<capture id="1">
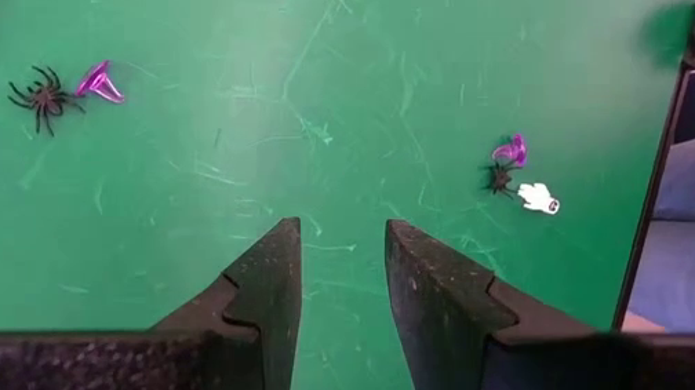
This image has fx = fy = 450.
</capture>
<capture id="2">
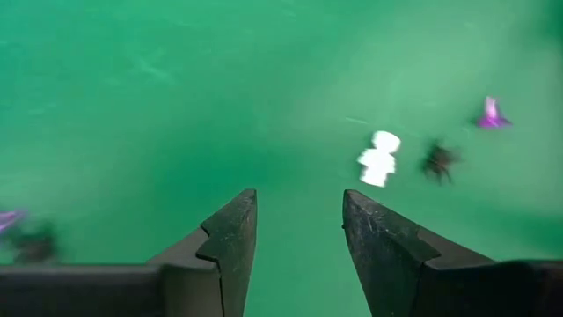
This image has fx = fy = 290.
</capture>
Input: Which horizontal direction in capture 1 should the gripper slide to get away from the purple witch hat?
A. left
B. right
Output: B. right
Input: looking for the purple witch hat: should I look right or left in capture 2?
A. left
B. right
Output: B. right
